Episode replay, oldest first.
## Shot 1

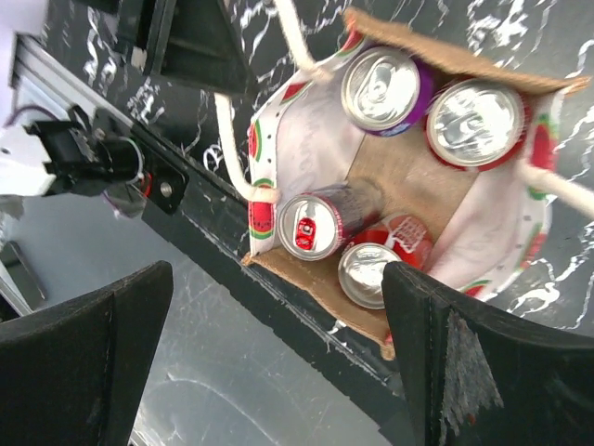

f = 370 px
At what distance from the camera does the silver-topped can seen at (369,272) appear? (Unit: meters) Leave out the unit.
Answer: 0.282
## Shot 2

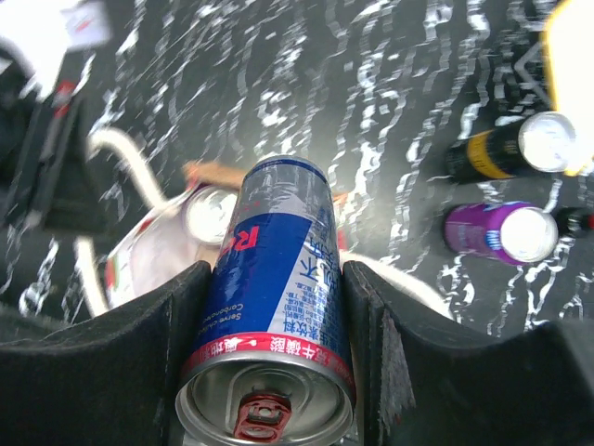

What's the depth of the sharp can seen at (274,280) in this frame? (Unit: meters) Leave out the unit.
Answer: 0.114
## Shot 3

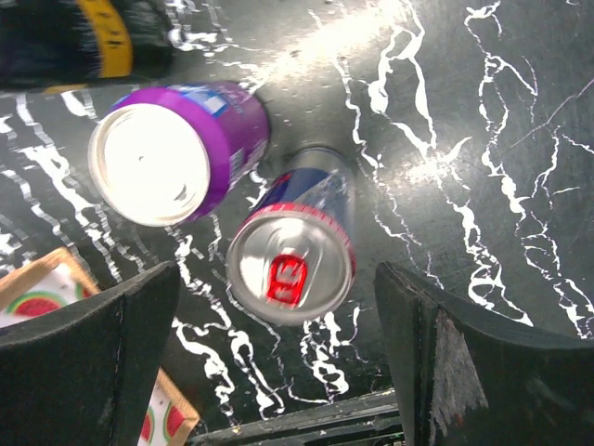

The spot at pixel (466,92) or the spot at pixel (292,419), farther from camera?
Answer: spot at pixel (292,419)
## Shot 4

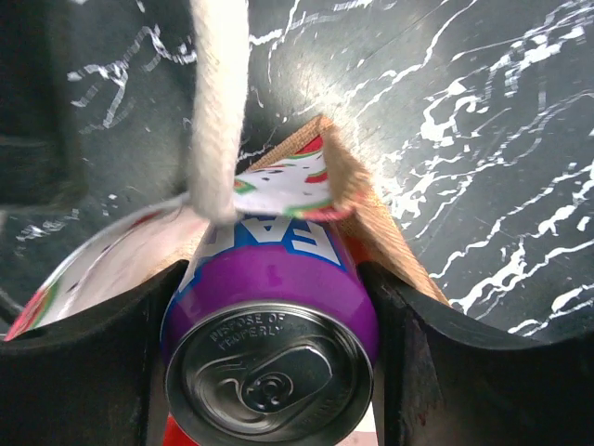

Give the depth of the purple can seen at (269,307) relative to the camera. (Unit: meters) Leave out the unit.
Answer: 0.090
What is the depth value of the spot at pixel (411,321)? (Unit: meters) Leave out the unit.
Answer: 0.087
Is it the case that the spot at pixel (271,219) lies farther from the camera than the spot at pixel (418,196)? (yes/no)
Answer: no
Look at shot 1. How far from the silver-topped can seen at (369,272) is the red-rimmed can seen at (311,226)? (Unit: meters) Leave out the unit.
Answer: 0.058
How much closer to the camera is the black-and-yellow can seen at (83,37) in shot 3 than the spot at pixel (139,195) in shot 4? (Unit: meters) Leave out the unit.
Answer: 0.082
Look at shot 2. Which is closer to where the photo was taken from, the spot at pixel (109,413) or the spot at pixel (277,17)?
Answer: spot at pixel (109,413)
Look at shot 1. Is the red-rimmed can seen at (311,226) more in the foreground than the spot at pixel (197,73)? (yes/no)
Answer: no
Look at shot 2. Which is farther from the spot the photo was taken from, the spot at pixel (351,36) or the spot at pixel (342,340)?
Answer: spot at pixel (351,36)
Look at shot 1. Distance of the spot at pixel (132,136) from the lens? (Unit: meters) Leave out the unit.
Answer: 0.527
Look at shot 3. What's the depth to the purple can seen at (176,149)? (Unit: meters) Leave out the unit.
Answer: 0.156
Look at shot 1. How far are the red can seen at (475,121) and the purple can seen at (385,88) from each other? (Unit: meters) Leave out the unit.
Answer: 0.062
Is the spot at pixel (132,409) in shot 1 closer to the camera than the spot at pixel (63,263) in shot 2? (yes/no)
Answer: yes
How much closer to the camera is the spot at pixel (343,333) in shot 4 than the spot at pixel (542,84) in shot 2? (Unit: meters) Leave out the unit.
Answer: 0.376
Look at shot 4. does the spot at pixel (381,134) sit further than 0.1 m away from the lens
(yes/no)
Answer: yes
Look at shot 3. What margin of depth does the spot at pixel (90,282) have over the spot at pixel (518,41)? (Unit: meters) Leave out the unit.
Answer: 0.113
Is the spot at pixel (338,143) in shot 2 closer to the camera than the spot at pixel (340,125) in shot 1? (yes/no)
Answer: no
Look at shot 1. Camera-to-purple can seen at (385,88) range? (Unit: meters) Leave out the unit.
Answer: 0.248
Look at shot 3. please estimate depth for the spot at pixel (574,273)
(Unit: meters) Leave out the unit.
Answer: 0.270
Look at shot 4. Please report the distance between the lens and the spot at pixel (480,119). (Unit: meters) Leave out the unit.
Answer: 0.245
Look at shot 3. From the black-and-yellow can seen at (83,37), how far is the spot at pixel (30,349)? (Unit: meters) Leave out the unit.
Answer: 0.159
